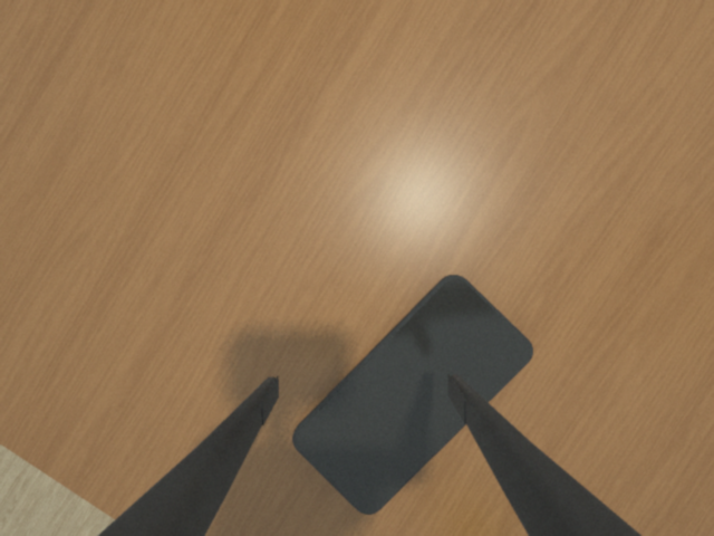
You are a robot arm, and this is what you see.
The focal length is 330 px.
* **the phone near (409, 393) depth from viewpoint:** 0.20 m
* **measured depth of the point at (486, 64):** 0.20 m
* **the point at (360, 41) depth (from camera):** 0.20 m
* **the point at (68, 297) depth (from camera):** 0.21 m
